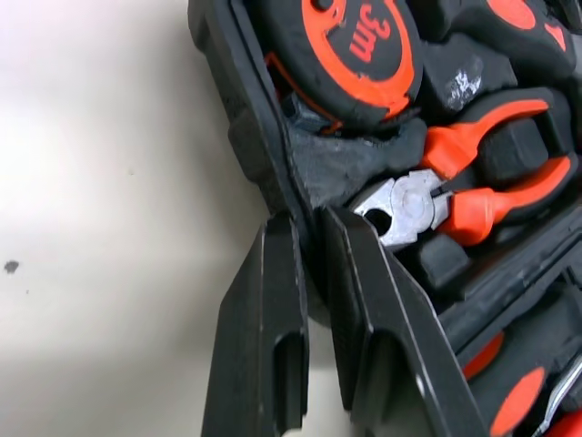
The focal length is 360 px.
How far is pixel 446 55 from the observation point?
0.130m

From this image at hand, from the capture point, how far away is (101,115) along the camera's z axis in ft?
0.339

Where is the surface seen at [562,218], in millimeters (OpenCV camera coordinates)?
(105, 0, 136)

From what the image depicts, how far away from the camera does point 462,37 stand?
13.5 cm

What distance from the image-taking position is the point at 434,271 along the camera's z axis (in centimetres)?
11.1

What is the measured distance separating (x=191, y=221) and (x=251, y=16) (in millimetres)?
58

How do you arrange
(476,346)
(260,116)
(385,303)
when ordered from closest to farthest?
(385,303), (260,116), (476,346)

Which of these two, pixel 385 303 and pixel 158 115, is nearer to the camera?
pixel 385 303

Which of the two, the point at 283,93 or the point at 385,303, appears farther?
the point at 283,93

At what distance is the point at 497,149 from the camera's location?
142 millimetres

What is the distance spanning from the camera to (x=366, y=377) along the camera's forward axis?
63mm

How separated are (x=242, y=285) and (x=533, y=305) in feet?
0.370

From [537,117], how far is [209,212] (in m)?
0.146

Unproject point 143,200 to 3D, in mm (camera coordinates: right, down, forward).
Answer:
(-42, -5, 101)

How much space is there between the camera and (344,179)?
106mm

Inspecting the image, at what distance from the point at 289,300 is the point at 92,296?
59 millimetres

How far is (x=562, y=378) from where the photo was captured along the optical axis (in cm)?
13.0

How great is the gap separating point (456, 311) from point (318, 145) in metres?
0.065

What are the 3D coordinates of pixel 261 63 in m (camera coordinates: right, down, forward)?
(-0.007, -0.038, 0.087)

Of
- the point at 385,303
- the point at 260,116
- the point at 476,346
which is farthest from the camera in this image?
the point at 476,346

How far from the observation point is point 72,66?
104 mm

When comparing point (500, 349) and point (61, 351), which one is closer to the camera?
point (61, 351)

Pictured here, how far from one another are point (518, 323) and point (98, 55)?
0.530 feet
